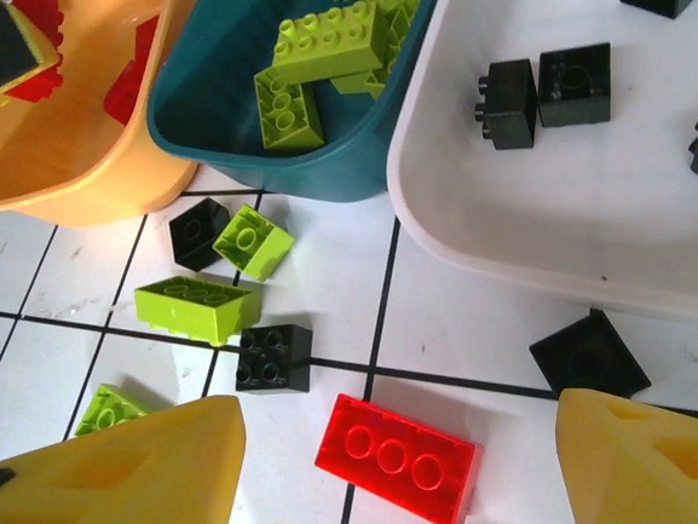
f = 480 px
Prompt: If a grasp were aimed at the exact centre of this view, on which side of the gripper would the rounded orange plastic tub at pixel <61, 155> be, left or right?
Response: Left.

Prompt: A card covers exactly one half of the image, left or right. Which half must it be if the part of the rounded orange plastic tub at pixel <61, 155> is hidden?
Response: Left.

